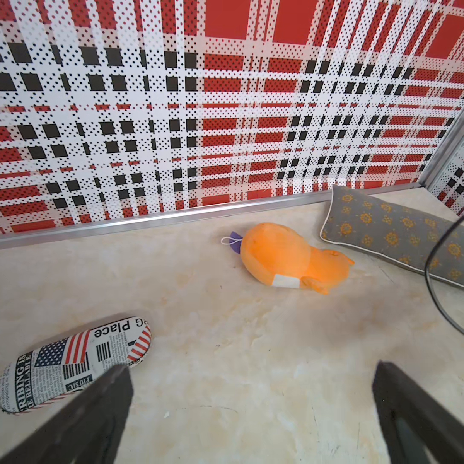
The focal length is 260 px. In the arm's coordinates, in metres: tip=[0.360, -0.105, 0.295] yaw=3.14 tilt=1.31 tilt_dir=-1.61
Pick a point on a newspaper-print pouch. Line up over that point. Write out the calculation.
Newspaper-print pouch: at (76, 361)
Spot straight below the gripper: below the image
Offset right in the image: about -0.178 m
Offset up in the image: about 0.097 m
Image right, in the arm's axes = (cos(yaw), sin(yaw)) = (cos(3.14), sin(3.14)) = (-1.000, 0.002)
Image up, in the arm's axes = (-sin(yaw), cos(yaw)) = (-0.002, -1.000)
Move = offset right * image right + offset up * image up = -0.178 * (-1.000, 0.002) + 0.097 * (-0.002, -1.000) = (0.178, -0.097) m
Goal = tip + move = (0.360, -0.105) + (0.178, -0.097) = (0.538, -0.202) m
Distance to move = sqrt(0.178^2 + (-0.097)^2) = 0.203 m
Already lined up (within 0.02 m)? 0.203 >= 0.02, so no
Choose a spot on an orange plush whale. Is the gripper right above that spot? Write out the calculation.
Orange plush whale: at (290, 257)
Spot straight below the gripper: below the image
Offset right in the image: about 0.091 m
Offset up in the image: about 0.243 m
Image right, in the arm's axes = (cos(yaw), sin(yaw)) = (cos(3.14), sin(3.14)) = (-1.000, 0.002)
Image up, in the arm's axes = (-sin(yaw), cos(yaw)) = (-0.002, -1.000)
Move = offset right * image right + offset up * image up = 0.091 * (-1.000, 0.002) + 0.243 * (-0.002, -1.000) = (-0.091, -0.243) m
Goal = tip + move = (0.360, -0.105) + (-0.091, -0.243) = (0.269, -0.348) m
Distance to move = sqrt((-0.091)^2 + (-0.243)^2) = 0.259 m
Lined up (within 0.02 m)? 0.259 >= 0.02, so no
